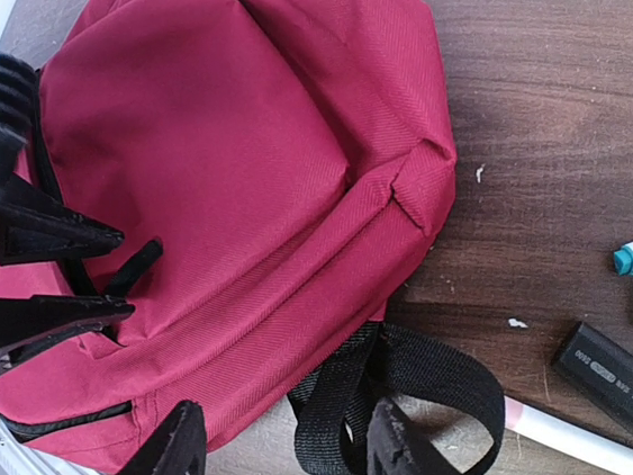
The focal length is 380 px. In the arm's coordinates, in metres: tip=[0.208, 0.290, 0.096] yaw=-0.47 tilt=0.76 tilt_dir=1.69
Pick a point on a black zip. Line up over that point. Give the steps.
Black zip: at (24, 432)
Where the gripper would land: (345, 379)
Error right in the picture ≈ -0.211 m
Error up in the picture ≈ -0.071 m
Picture right, in the arm's axes = (cos(yaw), sin(yaw)) = (cos(-0.47), sin(-0.47)) = (0.892, -0.453)
Picture up, in the arm's axes = (-sin(yaw), cos(yaw)) = (0.453, 0.892)
Move = error right × picture right + error up × picture up = -0.211 × (0.892, -0.453) + (-0.071) × (0.453, 0.892) = (-0.220, 0.032) m
Goal = tip + move = (0.208, 0.290) + (-0.220, 0.032) = (-0.012, 0.322) m
Length of the move = √((-0.220)² + 0.032²) = 0.222 m
Lined up already (within 0.02 m)? 0.222 ≥ 0.02, so no
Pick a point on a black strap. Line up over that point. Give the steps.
Black strap: at (406, 361)
Where the gripper would land: (345, 379)
Error right in the picture ≈ 0.022 m
Error up in the picture ≈ 0.006 m
Picture right, in the arm's axes = (cos(yaw), sin(yaw)) = (cos(-0.47), sin(-0.47)) = (0.892, -0.453)
Picture up, in the arm's axes = (-sin(yaw), cos(yaw)) = (0.453, 0.892)
Move = error right × picture right + error up × picture up = 0.022 × (0.892, -0.453) + 0.006 × (0.453, 0.892) = (0.022, -0.005) m
Goal = tip + move = (0.208, 0.290) + (0.022, -0.005) = (0.230, 0.285) m
Length of the move = √(0.022² + (-0.005)²) = 0.023 m
Lined up already (within 0.02 m)? 0.023 ≥ 0.02, so no
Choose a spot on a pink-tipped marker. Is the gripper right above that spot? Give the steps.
Pink-tipped marker: at (526, 421)
Where the gripper would land: (345, 379)
Error right in the picture ≈ 0.073 m
Error up in the picture ≈ -0.029 m
Picture right, in the arm's axes = (cos(yaw), sin(yaw)) = (cos(-0.47), sin(-0.47)) = (0.892, -0.453)
Picture up, in the arm's axes = (-sin(yaw), cos(yaw)) = (0.453, 0.892)
Move = error right × picture right + error up × picture up = 0.073 × (0.892, -0.453) + (-0.029) × (0.453, 0.892) = (0.052, -0.059) m
Goal = tip + move = (0.208, 0.290) + (0.052, -0.059) = (0.260, 0.231) m
Length of the move = √(0.052² + (-0.059)²) = 0.079 m
Lined up (within 0.02 m)? 0.079 ≥ 0.02, so no
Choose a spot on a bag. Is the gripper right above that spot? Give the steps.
Bag: at (244, 109)
Where the gripper would land: (345, 379)
Error right in the picture ≈ -0.036 m
Error up in the picture ≈ 0.112 m
Picture right, in the arm's axes = (cos(yaw), sin(yaw)) = (cos(-0.47), sin(-0.47)) = (0.892, -0.453)
Picture up, in the arm's axes = (-sin(yaw), cos(yaw)) = (0.453, 0.892)
Move = error right × picture right + error up × picture up = -0.036 × (0.892, -0.453) + 0.112 × (0.453, 0.892) = (0.019, 0.116) m
Goal = tip + move = (0.208, 0.290) + (0.019, 0.116) = (0.227, 0.406) m
Length of the move = √(0.019² + 0.116²) = 0.118 m
Lined up (within 0.02 m)? 0.118 ≥ 0.02, so no
